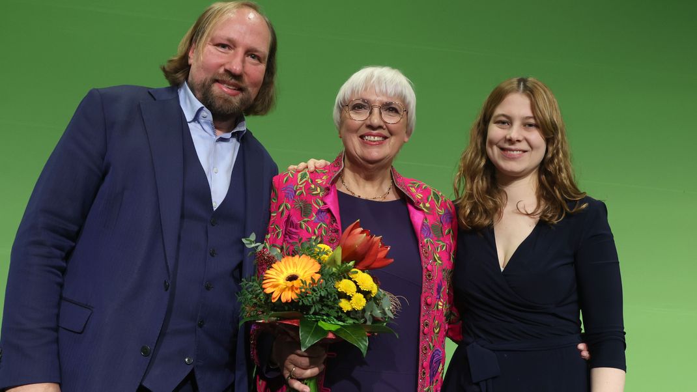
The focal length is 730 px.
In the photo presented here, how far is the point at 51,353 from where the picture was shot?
1688mm

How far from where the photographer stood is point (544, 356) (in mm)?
2045

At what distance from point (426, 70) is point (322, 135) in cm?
64

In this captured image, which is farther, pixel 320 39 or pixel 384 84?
pixel 320 39

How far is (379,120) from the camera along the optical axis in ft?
7.45

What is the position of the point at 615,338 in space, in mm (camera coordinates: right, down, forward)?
(751, 400, 2039)

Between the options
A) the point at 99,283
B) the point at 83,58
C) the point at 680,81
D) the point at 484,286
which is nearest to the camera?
the point at 99,283

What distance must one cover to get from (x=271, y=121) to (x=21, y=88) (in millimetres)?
1087

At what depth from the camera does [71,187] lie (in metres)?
1.75

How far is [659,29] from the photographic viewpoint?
3.88 m

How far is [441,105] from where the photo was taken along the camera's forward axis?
12.0 feet

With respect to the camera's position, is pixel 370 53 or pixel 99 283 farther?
pixel 370 53

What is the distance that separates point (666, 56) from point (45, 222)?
334 cm

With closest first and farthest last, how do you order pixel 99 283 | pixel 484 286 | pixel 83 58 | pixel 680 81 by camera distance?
pixel 99 283
pixel 484 286
pixel 83 58
pixel 680 81

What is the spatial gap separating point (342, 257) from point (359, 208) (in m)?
0.51

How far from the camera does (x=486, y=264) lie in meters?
2.16

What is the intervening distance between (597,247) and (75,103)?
227 centimetres

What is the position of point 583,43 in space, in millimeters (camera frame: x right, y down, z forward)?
(1232, -796, 3799)

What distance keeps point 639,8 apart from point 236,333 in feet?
9.76

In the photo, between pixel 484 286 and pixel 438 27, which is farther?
pixel 438 27

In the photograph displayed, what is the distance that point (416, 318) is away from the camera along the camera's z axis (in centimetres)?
216

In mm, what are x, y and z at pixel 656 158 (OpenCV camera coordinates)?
(1612, -196, 3805)

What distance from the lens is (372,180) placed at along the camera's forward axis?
2367mm
